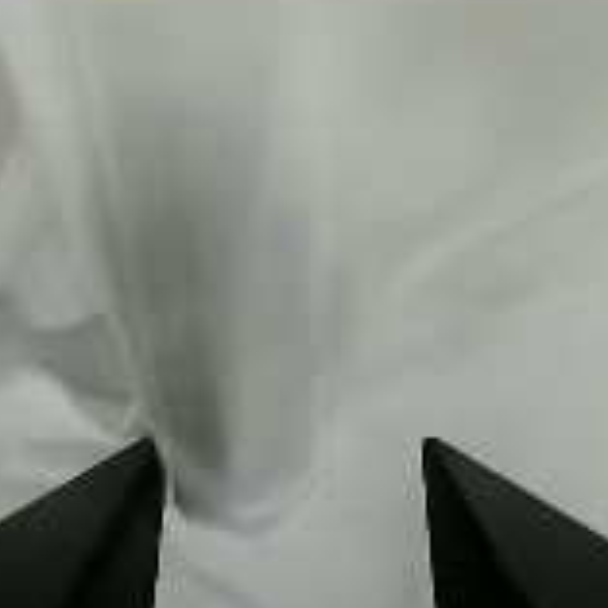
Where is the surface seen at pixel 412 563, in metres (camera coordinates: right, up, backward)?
(0.036, -0.087, -0.310)

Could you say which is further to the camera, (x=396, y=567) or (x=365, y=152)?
(x=396, y=567)

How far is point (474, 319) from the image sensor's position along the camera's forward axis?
0.820 feet

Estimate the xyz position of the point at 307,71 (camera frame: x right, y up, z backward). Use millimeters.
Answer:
(1, 45, -179)

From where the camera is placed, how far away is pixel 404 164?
20.5 cm

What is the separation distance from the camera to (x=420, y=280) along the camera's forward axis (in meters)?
0.230

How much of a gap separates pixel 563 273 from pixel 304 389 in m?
0.081

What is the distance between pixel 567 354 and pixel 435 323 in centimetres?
6.0

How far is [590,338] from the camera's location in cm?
28.2

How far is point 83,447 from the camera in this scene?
209mm

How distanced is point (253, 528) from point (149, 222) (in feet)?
0.363

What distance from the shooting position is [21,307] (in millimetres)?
179

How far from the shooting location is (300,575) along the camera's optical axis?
28.2 centimetres

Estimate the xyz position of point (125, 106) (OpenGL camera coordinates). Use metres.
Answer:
(-0.031, 0.035, -0.165)

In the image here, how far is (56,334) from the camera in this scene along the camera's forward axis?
0.613 feet

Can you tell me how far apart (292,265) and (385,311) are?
35 mm

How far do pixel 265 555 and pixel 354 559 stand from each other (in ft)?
0.123

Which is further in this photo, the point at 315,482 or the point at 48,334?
the point at 315,482

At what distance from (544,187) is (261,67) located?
0.090 meters

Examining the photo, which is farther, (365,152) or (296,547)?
(296,547)

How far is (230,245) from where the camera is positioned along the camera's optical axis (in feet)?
0.639
